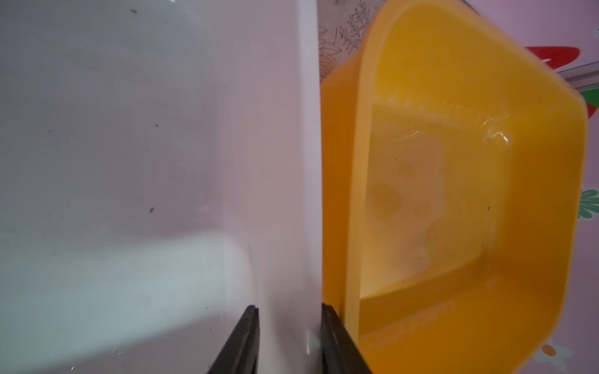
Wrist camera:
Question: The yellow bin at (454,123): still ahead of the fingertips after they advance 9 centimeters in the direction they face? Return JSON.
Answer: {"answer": true}

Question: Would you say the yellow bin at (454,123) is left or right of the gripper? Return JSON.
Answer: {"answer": "right"}

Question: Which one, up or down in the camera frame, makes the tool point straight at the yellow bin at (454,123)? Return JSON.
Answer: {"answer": "up"}

